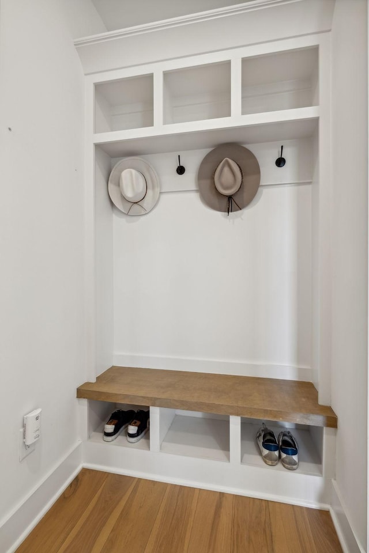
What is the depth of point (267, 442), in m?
1.407
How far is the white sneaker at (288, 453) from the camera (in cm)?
136.4
